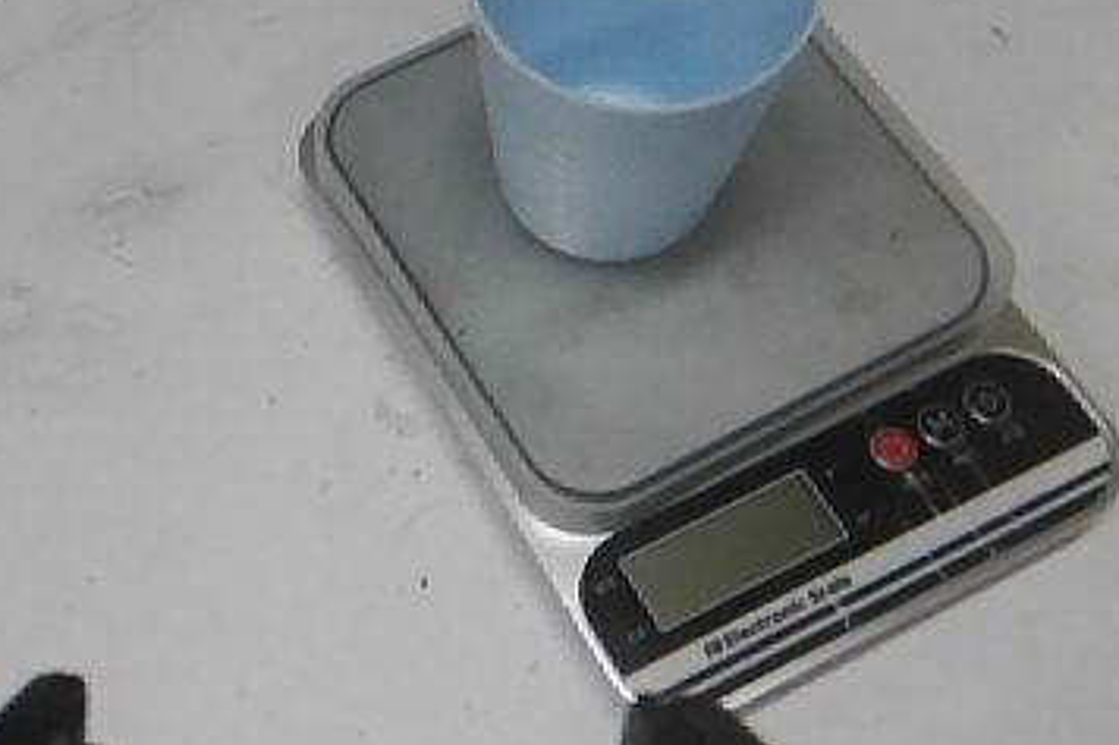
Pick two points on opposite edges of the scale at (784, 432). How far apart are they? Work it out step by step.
True span ≈ 14.5 cm
Edge pixels: (474, 449), (944, 169)
Span in the image = sqrt((944 - 474)^2 + (449 - 169)^2) = 547 px
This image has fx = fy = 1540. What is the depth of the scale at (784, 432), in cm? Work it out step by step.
Depth = focal length * true span / span in the image = 1540 * 14.5 / 547 = 40.8 cm
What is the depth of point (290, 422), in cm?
42.4
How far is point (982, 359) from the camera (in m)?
0.403
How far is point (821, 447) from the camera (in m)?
0.393
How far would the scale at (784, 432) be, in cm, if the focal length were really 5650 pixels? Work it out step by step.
Depth = focal length * true span / span in the image = 5650 * 14.5 / 547 = 149.8 cm
